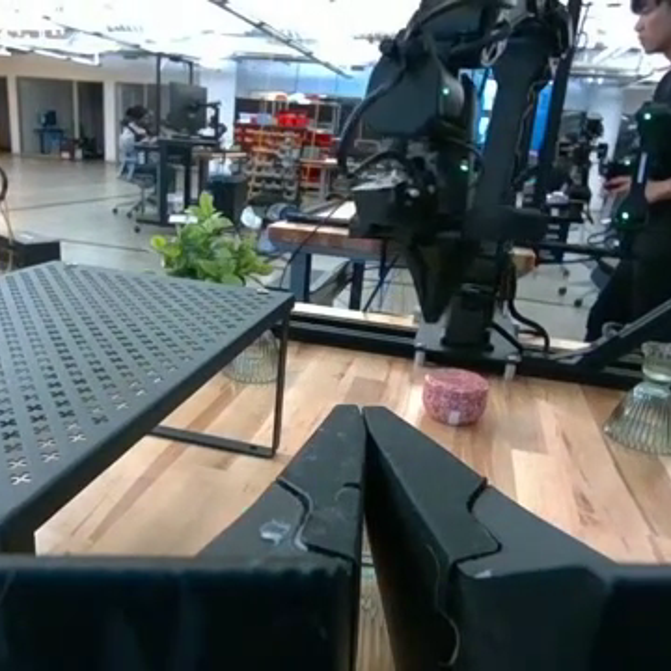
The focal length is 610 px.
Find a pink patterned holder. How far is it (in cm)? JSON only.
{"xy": [457, 388], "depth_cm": 58.9}
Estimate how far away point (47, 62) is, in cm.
418.0
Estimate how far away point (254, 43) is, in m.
4.069
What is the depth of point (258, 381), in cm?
66.1
